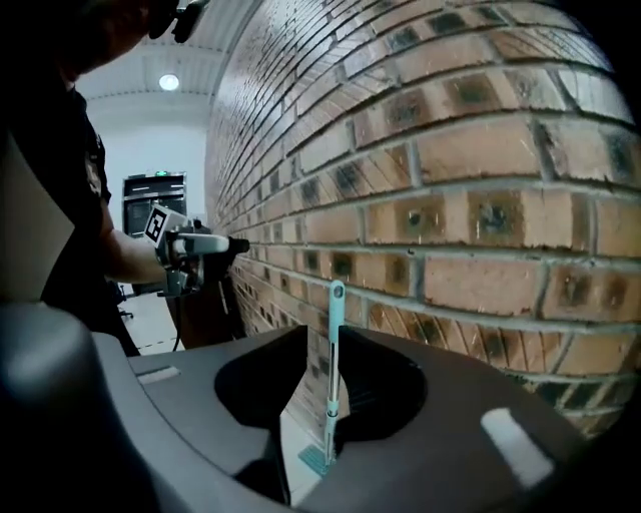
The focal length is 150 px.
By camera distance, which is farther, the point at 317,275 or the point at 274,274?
the point at 274,274

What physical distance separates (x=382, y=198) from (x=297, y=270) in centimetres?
21.7

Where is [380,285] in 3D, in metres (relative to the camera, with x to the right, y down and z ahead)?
(0.070, 0.039, 0.180)

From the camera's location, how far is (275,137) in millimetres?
303

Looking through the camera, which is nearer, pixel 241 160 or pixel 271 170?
pixel 271 170

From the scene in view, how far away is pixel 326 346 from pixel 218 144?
1662 millimetres

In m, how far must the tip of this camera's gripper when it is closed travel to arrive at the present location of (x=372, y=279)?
0.108

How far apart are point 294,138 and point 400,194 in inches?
9.42

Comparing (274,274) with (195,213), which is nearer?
(274,274)

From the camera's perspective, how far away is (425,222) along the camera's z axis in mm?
131

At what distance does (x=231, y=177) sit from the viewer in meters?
0.663

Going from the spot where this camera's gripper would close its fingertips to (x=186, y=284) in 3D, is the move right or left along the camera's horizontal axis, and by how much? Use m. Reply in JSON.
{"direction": "left", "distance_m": 0.230}

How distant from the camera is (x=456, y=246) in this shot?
0.113 metres

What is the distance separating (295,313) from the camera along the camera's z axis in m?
0.351

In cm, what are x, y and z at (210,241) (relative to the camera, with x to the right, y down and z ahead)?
(-17.5, -1.8, 20.3)

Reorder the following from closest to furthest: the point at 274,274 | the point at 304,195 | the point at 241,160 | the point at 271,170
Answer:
the point at 304,195 < the point at 271,170 < the point at 274,274 < the point at 241,160

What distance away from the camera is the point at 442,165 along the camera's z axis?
10.7cm

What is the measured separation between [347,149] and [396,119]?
73 millimetres

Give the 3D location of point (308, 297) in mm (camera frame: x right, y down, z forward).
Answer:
(-29, 88, 299)

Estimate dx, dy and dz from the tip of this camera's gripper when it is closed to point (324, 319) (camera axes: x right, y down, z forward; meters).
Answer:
(0.008, 0.072, 0.168)

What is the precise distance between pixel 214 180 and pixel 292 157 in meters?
1.472

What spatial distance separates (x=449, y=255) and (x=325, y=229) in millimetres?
169

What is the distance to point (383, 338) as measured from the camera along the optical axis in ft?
0.241

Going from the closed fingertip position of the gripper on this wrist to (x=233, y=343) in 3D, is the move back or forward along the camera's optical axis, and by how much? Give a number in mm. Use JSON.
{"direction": "back", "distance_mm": 45}

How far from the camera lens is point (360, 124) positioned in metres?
0.156

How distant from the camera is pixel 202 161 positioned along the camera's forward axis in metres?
3.133

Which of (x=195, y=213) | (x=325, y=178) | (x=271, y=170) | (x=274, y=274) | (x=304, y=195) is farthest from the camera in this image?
(x=195, y=213)
